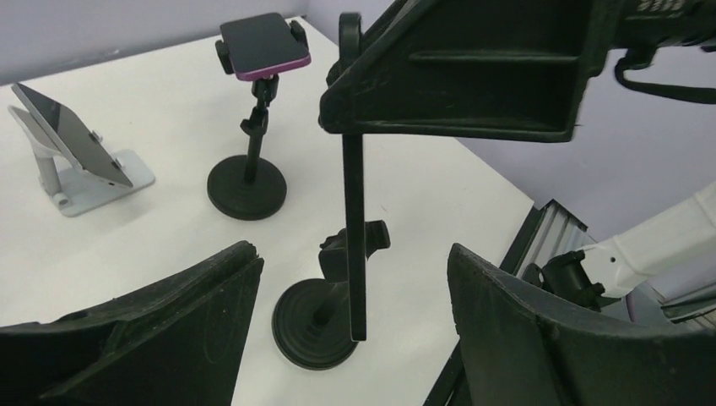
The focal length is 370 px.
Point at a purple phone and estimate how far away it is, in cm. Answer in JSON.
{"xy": [267, 52], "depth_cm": 34.8}
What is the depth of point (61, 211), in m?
0.424
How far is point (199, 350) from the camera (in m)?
0.097
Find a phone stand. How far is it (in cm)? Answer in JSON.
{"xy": [246, 186], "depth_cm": 52.1}
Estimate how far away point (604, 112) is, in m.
0.655
